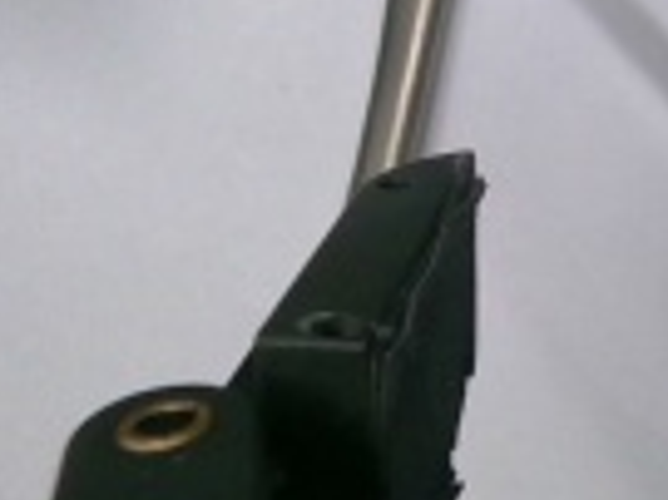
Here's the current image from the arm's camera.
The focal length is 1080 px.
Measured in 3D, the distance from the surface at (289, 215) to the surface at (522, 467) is 2.7 inches.
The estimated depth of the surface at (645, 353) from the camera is 7.2 inches.
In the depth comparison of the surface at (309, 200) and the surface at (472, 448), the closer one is the surface at (472, 448).
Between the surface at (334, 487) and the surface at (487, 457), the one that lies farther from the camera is the surface at (487, 457).
